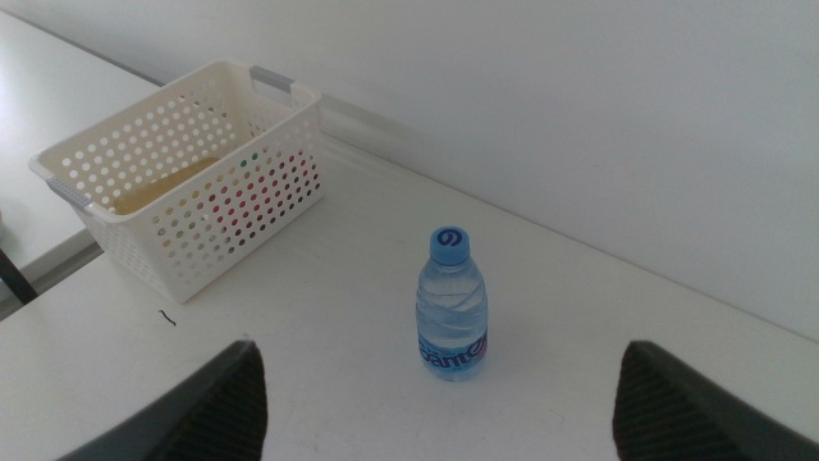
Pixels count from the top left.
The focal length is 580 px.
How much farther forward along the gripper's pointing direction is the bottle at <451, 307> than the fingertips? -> ~31.8 centimeters
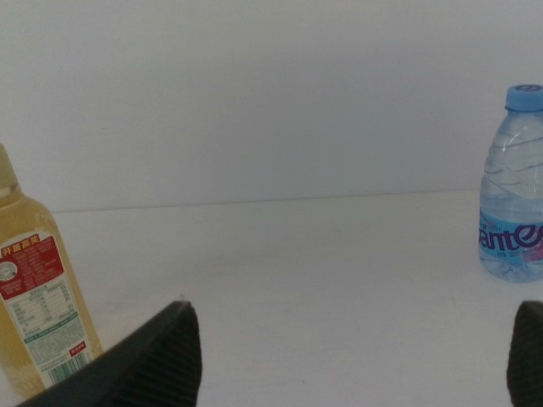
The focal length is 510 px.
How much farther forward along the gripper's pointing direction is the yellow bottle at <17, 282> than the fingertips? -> ~16.9 centimeters
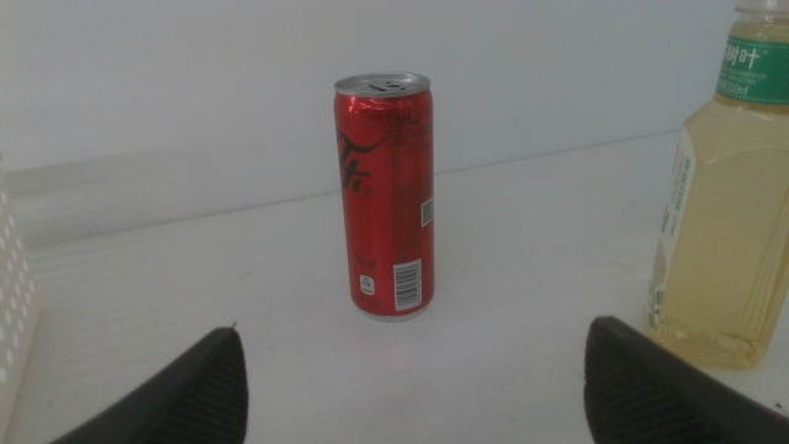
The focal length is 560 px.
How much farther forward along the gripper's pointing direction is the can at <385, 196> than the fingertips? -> ~19.1 centimeters
